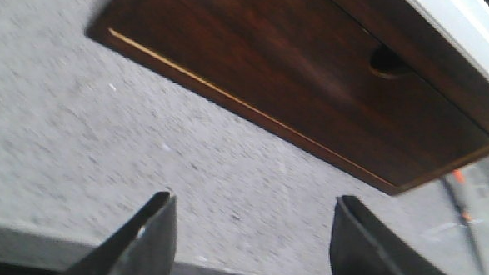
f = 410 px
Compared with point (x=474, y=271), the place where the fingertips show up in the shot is higher.
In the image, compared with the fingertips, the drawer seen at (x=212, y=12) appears higher.
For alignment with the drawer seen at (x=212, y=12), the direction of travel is left.
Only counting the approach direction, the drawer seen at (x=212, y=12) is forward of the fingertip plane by 151 millimetres.
